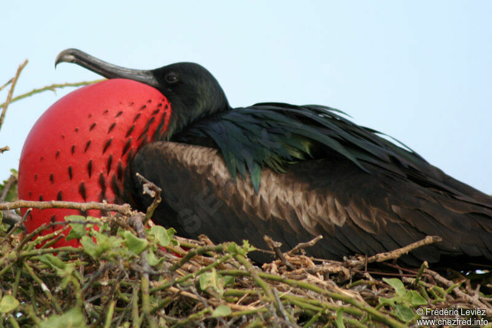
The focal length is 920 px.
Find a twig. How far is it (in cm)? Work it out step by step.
Pixel: (396, 252)
Edges: (350, 264), (441, 238)
Span in the image = sqrt((441 - 350)^2 + (264 - 238)^2) = 95 px
Actual span ≈ 10.3 cm
Distance from the camera = focal length * actual span / span in the image = 920 * 10.3 / 95 = 99.7 cm
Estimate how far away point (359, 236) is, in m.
1.08
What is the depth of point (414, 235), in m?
1.06
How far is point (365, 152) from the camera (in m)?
1.14
